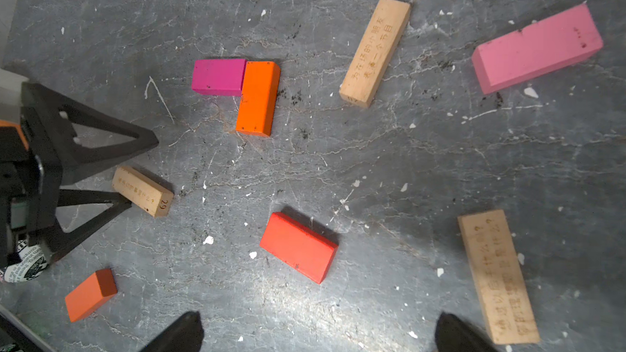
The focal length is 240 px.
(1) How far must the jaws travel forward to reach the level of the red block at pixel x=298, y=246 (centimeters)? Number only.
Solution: 9
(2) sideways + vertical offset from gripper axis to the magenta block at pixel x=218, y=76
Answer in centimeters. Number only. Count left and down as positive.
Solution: [10, -7]
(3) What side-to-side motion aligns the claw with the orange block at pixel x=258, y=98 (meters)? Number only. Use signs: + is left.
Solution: 0.06
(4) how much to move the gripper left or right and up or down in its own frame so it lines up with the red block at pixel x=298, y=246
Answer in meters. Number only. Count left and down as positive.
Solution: [0.02, 0.04]
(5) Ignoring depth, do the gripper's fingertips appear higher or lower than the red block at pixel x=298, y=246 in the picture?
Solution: lower
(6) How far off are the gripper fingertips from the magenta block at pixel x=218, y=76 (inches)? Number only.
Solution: 9
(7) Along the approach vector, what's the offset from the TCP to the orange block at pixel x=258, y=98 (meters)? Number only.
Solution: 0.16
